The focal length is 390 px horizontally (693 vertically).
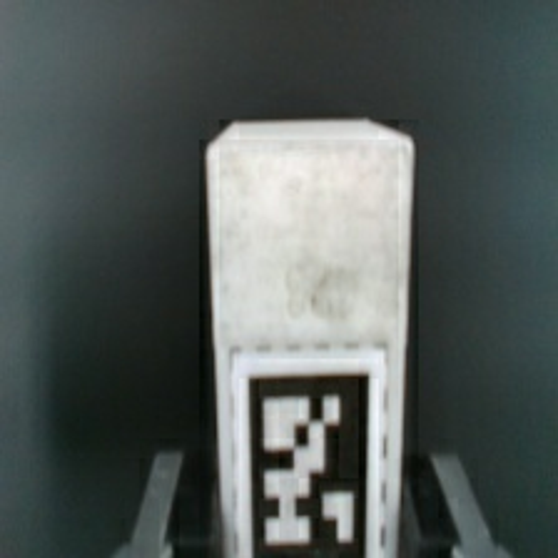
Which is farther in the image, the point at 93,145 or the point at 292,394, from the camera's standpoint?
the point at 93,145

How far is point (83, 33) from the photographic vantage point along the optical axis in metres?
0.082

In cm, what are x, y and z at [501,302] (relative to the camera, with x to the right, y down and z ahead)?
(5.5, 0.4, 9.8)

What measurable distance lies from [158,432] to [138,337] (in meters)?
0.014

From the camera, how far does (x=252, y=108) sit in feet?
0.284

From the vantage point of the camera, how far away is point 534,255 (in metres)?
0.097

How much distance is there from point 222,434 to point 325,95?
48 mm

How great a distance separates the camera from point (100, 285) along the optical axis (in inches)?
3.54

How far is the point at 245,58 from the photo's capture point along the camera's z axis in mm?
85

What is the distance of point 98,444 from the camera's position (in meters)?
0.096

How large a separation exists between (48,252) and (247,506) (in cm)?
5.8

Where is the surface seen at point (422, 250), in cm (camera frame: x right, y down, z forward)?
(3.3, -0.3, 9.5)

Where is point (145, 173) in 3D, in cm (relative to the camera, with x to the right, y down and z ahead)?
(-3.0, -1.3, 8.7)

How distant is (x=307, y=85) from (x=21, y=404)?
0.079 meters

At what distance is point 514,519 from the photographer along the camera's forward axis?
109mm

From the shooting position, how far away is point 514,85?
9.0 cm

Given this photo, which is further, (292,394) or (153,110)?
(153,110)

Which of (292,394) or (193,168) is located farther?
(193,168)

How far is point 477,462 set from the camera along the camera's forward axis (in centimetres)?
10.5

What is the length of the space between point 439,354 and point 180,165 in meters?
0.068

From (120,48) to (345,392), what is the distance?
0.061m
